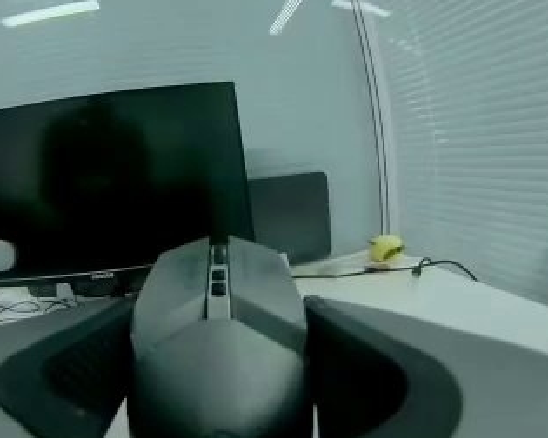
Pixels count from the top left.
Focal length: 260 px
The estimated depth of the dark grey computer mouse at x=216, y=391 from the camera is 0.069 m.
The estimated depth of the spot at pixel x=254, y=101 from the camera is 0.640 m.
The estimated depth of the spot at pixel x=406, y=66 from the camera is 0.632 m.
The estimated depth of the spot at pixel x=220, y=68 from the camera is 0.593 m.
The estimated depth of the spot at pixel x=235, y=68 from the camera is 0.607 m.
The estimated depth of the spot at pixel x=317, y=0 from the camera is 0.647 m.
